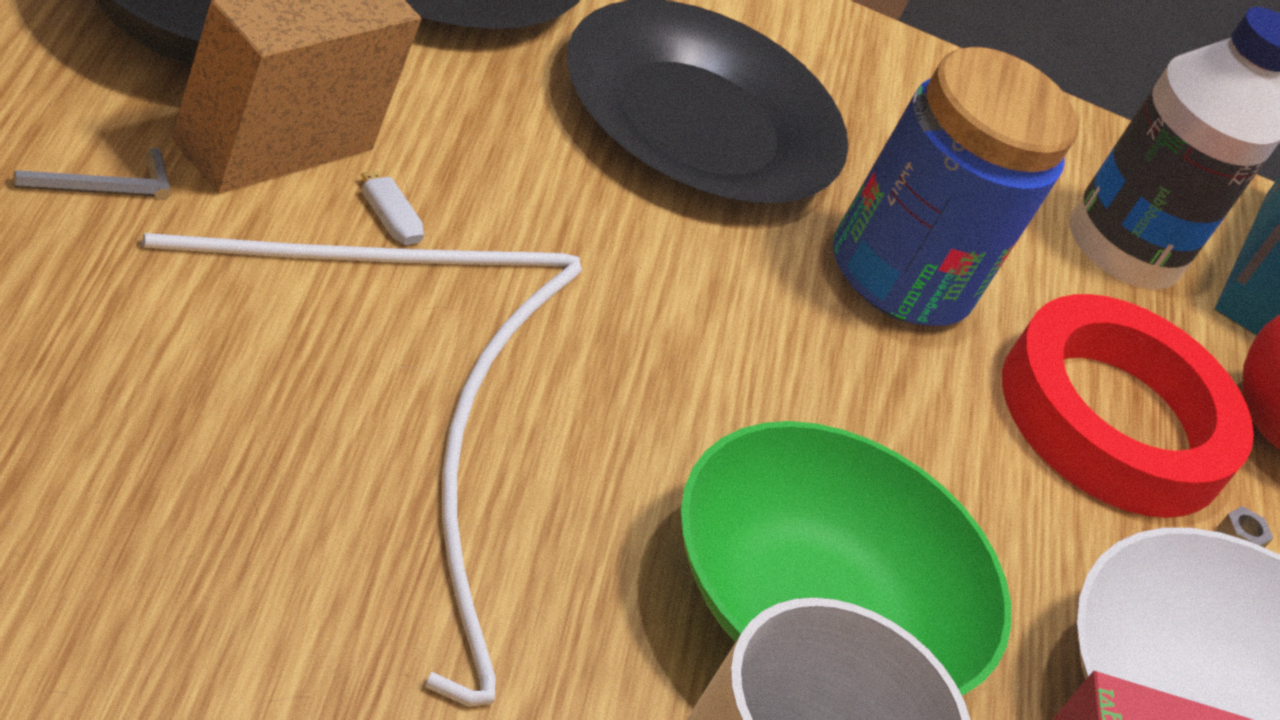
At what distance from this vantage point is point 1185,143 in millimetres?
1030

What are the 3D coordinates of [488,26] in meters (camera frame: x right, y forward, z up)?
(-0.068, 1.011, 0.151)

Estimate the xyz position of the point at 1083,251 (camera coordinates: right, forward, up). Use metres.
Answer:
(0.215, 1.087, 0.053)

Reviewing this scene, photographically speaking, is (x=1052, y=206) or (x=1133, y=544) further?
(x=1052, y=206)

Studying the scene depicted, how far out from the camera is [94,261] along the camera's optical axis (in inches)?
33.25

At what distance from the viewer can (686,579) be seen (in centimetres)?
84.1

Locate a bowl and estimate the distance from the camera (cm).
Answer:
[843,540], 87.9 cm

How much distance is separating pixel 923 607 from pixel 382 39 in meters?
0.309

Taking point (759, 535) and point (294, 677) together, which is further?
point (759, 535)

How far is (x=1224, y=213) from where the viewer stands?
1.062 meters

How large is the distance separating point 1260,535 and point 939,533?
180 mm

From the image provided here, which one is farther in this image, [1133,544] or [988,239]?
[988,239]

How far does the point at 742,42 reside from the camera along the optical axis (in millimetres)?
1081

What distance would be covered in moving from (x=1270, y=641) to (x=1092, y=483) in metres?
0.099

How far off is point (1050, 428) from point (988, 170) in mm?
115

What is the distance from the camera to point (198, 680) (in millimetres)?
731

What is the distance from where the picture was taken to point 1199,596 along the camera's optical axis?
915 millimetres

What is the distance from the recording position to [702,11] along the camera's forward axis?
3.551 feet

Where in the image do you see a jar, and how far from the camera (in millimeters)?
(955, 186), 940 millimeters
